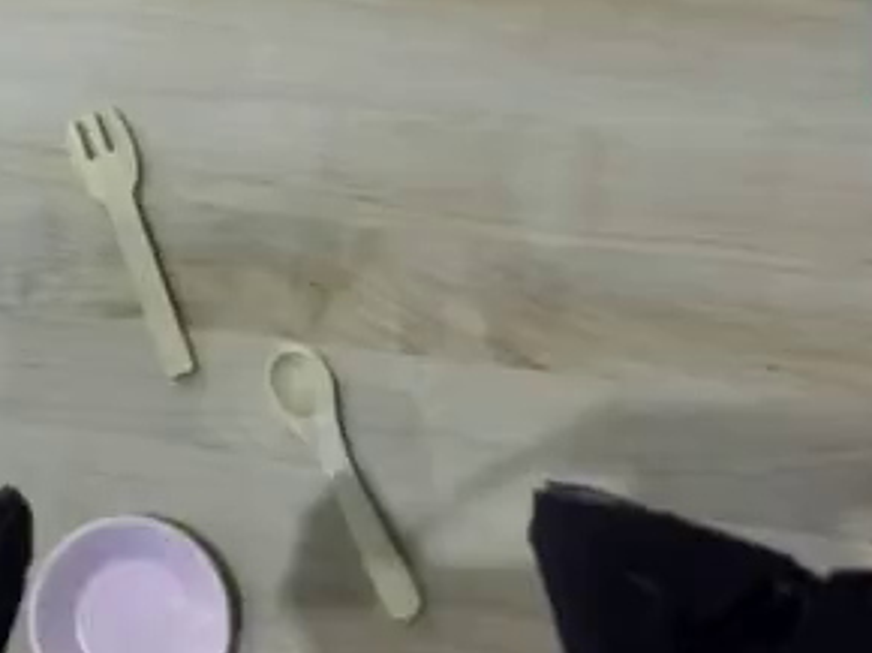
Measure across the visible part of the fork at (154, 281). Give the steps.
Actual size ~ 11.3 cm
Edge pixels: (88, 115), (191, 372)
Size in the image = sqrt((191 - 88)**2 + (372 - 115)**2) = 277 px
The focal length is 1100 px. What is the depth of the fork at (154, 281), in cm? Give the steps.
Depth = focal length * actual size / size in the image = 1100 * 11.3 / 277 = 44.9 cm
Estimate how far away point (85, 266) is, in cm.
43.7
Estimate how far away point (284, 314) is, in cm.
42.0
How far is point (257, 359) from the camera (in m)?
0.421
